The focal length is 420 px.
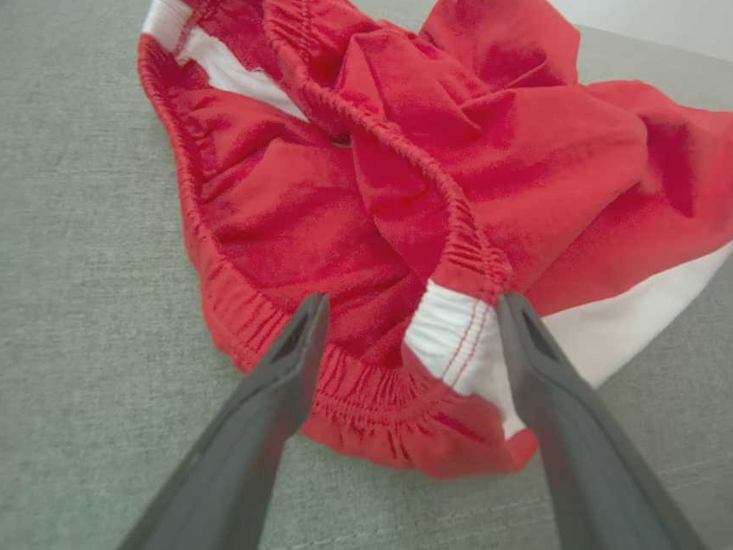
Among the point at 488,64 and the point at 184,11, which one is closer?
the point at 184,11

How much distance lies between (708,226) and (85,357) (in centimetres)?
27.1

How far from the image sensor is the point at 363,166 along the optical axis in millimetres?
152

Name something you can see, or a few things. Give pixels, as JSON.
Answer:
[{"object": "elastic waistband", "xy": [460, 227]}]

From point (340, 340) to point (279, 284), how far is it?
3.0cm

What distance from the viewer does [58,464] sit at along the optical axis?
117 mm

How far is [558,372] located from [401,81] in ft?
0.445

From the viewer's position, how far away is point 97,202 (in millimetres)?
162

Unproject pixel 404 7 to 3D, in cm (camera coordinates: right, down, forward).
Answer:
(3.3, -22.4, 34.9)

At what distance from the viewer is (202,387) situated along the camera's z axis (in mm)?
134

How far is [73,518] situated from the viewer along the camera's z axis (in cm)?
11.0

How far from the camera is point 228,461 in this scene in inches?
2.63

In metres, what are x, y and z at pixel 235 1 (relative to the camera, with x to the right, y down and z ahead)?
(-0.054, -0.115, 0.181)

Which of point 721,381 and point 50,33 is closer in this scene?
point 721,381

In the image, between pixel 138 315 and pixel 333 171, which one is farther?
pixel 333 171

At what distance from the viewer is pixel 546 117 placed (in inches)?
6.55

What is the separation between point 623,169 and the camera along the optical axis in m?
0.161

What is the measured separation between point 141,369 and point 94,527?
0.044 metres
